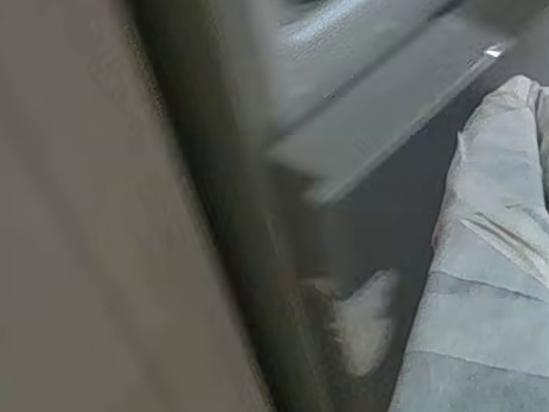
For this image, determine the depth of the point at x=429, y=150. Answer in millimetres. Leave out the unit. 493
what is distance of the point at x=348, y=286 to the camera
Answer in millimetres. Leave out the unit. 500
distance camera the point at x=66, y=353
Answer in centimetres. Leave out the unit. 48.7
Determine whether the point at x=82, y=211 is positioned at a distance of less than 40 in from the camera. Yes
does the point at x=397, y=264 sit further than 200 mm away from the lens Yes
